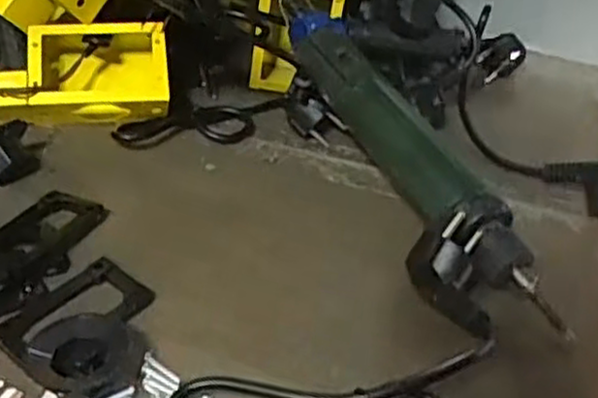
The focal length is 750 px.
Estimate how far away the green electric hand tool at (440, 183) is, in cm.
47.0
